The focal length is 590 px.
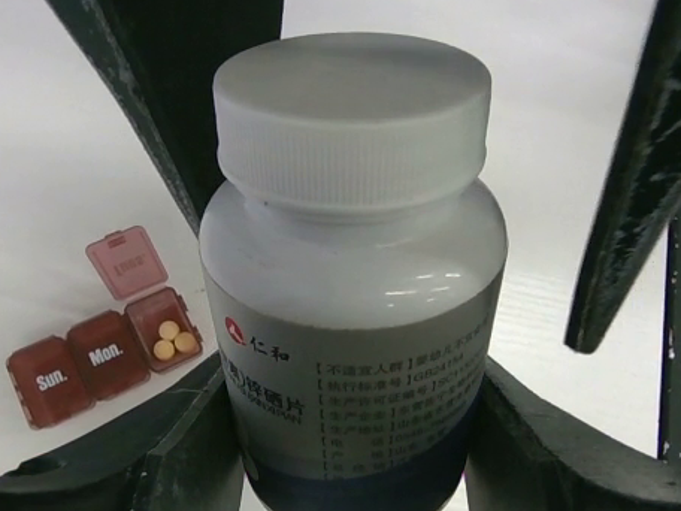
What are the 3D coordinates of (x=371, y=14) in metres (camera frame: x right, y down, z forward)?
(0.020, -0.157, 0.388)

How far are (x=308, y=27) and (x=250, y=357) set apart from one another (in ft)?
1.091

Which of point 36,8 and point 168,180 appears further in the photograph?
point 36,8

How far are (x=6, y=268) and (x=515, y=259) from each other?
28.4cm

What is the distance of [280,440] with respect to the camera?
0.095 meters

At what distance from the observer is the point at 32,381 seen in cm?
27.2

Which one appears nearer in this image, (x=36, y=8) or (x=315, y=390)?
(x=315, y=390)

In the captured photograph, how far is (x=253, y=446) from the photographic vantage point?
104 mm

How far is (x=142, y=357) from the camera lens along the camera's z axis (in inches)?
11.22

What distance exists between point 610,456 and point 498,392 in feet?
0.099

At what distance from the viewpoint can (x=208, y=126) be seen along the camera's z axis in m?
0.105

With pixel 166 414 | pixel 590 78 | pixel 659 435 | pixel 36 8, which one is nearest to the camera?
pixel 166 414

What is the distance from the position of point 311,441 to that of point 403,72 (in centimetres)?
5.7

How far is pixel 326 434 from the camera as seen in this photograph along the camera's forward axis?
90mm

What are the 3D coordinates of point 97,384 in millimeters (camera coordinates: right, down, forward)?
(-116, 62, 276)

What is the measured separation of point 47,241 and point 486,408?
28.0 cm

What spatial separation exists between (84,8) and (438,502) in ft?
0.336

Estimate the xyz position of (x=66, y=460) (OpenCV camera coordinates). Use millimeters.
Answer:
(-36, 27, 76)

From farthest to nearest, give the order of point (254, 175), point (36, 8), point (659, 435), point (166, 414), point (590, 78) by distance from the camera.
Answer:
point (590, 78), point (36, 8), point (659, 435), point (166, 414), point (254, 175)

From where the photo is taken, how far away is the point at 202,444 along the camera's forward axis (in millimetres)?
99

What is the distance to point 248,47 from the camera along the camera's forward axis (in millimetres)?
111

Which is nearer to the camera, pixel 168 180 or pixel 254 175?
pixel 254 175

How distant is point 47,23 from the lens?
0.356m
